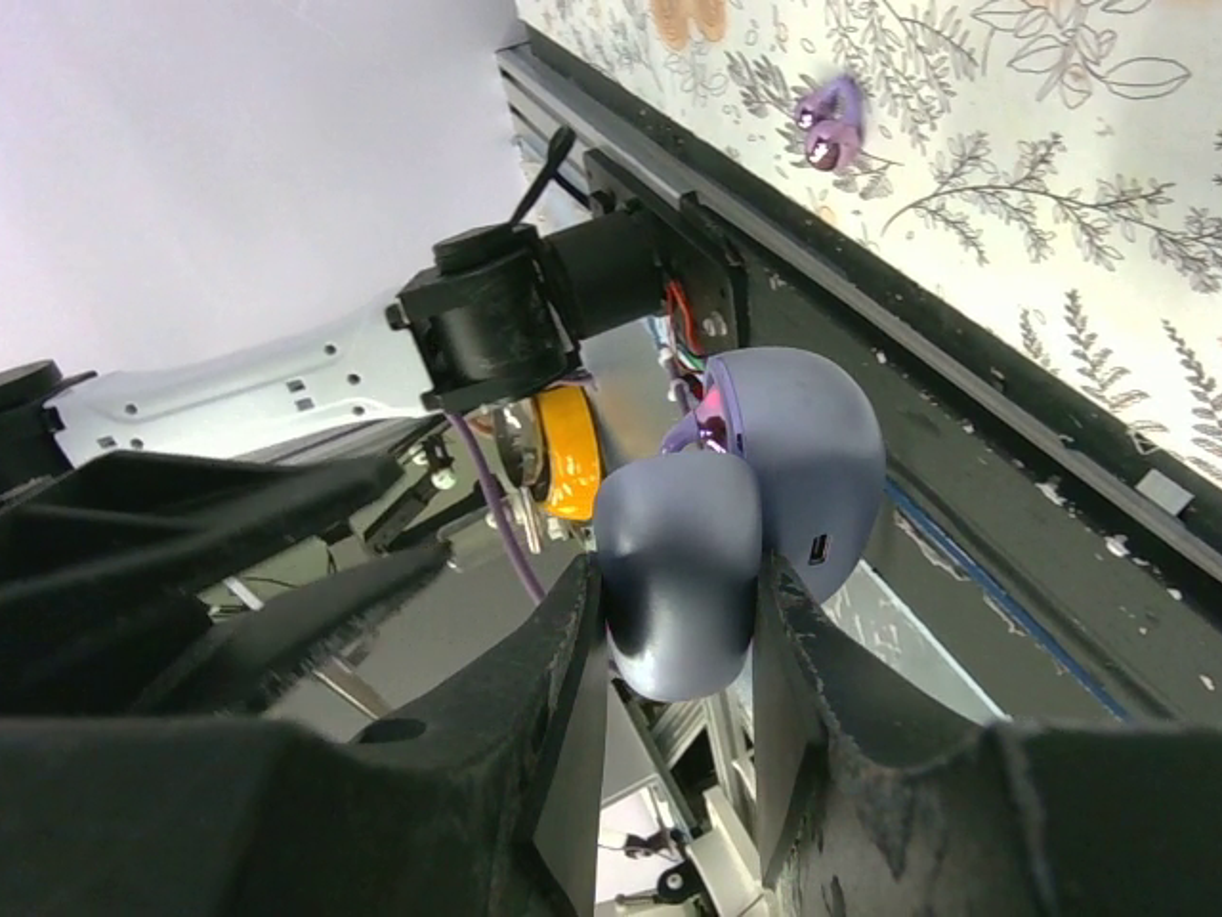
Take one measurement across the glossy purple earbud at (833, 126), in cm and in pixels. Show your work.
Physical size ~ 2.8 cm
Endpoints: (823, 89), (845, 168)
Size in the image = sqrt((845 - 823)**2 + (168 - 89)**2) = 82 px
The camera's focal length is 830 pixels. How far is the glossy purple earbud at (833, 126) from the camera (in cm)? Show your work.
Depth = focal length * physical size / size in the image = 830 * 2.8 / 82 = 28.3 cm
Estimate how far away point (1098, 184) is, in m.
0.20
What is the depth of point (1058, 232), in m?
0.21
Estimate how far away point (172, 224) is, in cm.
63.1
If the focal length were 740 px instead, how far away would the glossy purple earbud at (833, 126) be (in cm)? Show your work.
Depth = focal length * physical size / size in the image = 740 * 2.8 / 82 = 25.3 cm
